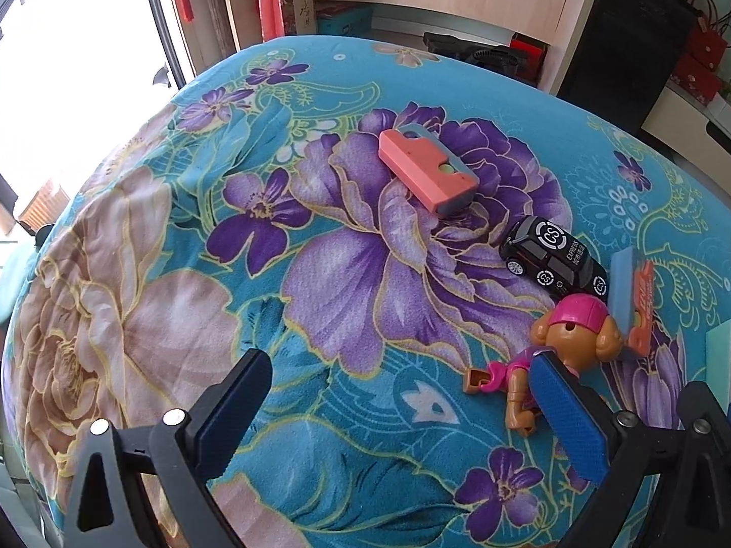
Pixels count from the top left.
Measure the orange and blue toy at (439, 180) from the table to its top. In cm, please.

Roughly 1.6 centimeters

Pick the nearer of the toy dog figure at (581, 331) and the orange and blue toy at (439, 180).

The toy dog figure

